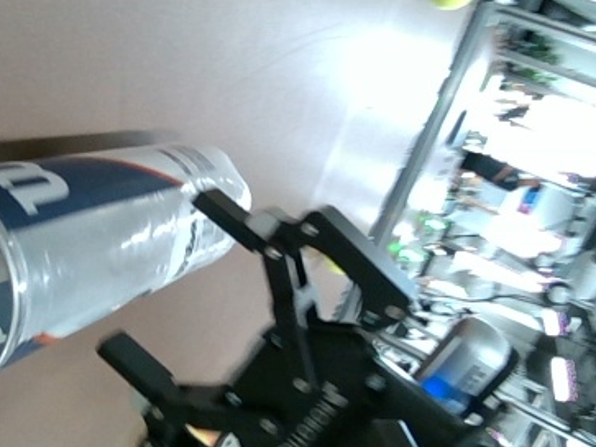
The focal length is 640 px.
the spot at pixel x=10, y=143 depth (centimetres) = 26.5
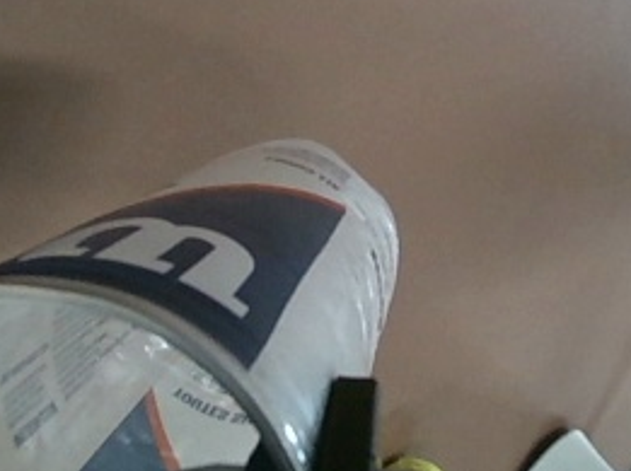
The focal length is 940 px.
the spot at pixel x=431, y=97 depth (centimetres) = 50.7
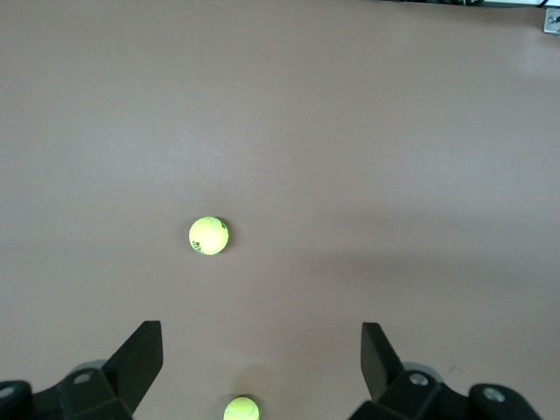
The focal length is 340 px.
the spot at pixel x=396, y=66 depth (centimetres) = 61.1
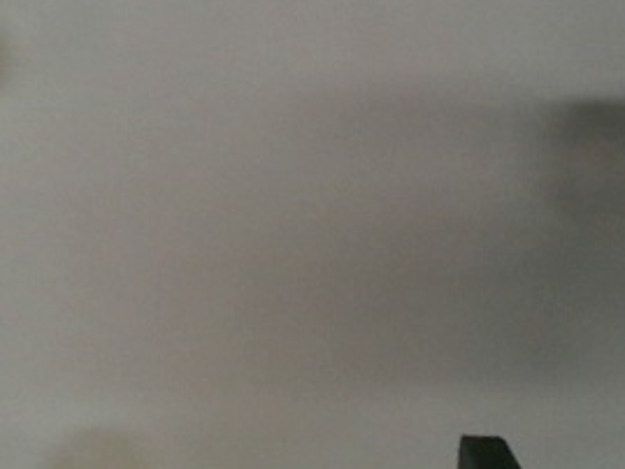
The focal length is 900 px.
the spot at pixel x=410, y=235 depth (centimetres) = 56.3
